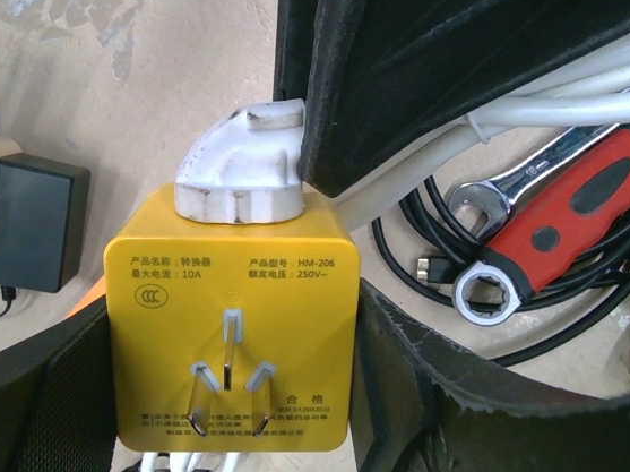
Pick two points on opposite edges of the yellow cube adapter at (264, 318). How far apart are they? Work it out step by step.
True span ≈ 5.7 cm
Opposite edges: (110, 318), (355, 318)
Apparent span = 355 − 110 = 245 px
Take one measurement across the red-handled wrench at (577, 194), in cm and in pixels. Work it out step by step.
True span ≈ 3.5 cm
Opposite edges: (559, 175), (608, 229)
Apparent span = √((608 − 559)² + (229 − 175)²) = 73 px
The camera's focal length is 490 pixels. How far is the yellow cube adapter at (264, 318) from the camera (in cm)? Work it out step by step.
Depth = focal length × true span / apparent span = 490 × 5.7 / 245 = 11.4 cm
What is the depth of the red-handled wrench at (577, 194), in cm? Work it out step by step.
Depth = focal length × true span / apparent span = 490 × 3.5 / 73 = 23.5 cm
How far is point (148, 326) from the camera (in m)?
0.113
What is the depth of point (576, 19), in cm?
9.7
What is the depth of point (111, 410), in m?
0.116
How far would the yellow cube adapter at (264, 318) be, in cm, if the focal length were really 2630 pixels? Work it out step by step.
Depth = focal length × true span / apparent span = 2630 × 5.7 / 245 = 61.2 cm
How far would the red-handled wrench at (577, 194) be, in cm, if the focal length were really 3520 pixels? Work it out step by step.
Depth = focal length × true span / apparent span = 3520 × 3.5 / 73 = 168.8 cm
